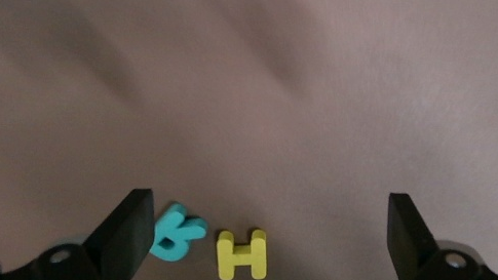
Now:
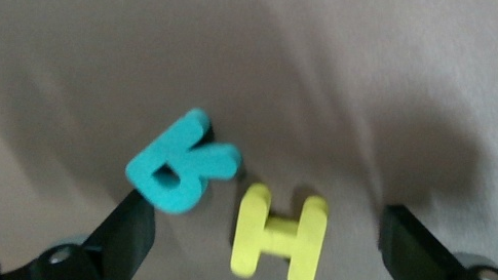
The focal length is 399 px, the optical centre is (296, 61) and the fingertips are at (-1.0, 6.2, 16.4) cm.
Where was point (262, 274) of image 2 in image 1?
[237, 277]
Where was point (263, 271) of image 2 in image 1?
[238, 275]
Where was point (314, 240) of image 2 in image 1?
[260, 253]
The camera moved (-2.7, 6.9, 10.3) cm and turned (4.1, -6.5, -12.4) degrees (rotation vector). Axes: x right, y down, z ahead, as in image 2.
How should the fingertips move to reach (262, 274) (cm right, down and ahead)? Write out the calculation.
Match in image 1: (237, 277)
Lens distortion: small
With the camera's turn undone = (237, 277) rotated by (-4.1, 6.5, 12.4) degrees = (232, 298)
Disparity in x = 232 − 262 = -30 px
Pixels from centre = 232 − 296 = -64 px
Depth = (focal length × move right − pixels from centre × move ahead) / disparity = (399 × (-2.7) − (-64) × 10.3) / (-30) = (-1077.3 − (-659.2)) / (-30) = -418.1 / (-30) = 13.9 cm
Right of the camera = (x − centre x) × depth / focal length = (262 − 296) × 13.9 / 399 = -1.2 cm
Down from the camera = (y − centre y) × depth / focal length = (274 − 61) × 13.9 / 399 = 7.4 cm
Offset = (right, down, depth) − fingertips = (-1.2, 7.4, 13.9) − (-1.0, 6.2, 16.4) = (-0.2, 1.2, -2.5) cm
Between the fingers? maybe
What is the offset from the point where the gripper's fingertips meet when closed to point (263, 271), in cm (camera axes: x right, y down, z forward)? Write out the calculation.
Match in image 1: (238, 275)
Lens distortion: small
With the camera's turn undone = (238, 275) rotated by (-4.1, 6.5, 12.4) degrees = (233, 296)
Disparity in x = 233 − 263 = -30 px
Pixels from centre = 233 − 296 = -63 px
Depth = (focal length × move right − pixels from centre × move ahead) / disparity = (399 × (-2.7) − (-63) × 10.3) / (-30) = (-1077.3 − (-648.9)) / (-30) = -428.4 / (-30) = 14.3 cm
Right of the camera = (x − centre x) × depth / focal length = (263 − 296) × 14.3 / 399 = -1.2 cm
Down from the camera = (y − centre y) × depth / focal length = (271 − 61) × 14.3 / 399 = 7.5 cm
Offset = (right, down, depth) − fingertips = (-1.2, 7.5, 14.3) − (-1.0, 6.2, 16.4) = (-0.2, 1.3, -2.1) cm
Between the fingers? maybe
